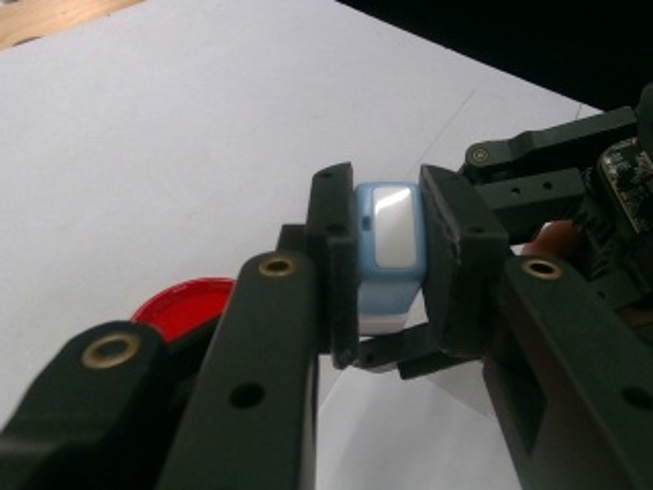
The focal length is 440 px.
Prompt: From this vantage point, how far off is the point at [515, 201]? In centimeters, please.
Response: I'd estimate 14.0 cm.

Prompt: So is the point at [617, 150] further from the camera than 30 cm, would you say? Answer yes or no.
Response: no

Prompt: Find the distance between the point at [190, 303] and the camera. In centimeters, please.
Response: 20.6 cm from the camera.

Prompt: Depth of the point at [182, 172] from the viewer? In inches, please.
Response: The point at [182, 172] sits about 10.9 in away.

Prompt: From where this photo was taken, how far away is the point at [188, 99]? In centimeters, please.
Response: Estimated at 32.5 cm.

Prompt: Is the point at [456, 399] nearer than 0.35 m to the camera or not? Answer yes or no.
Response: yes

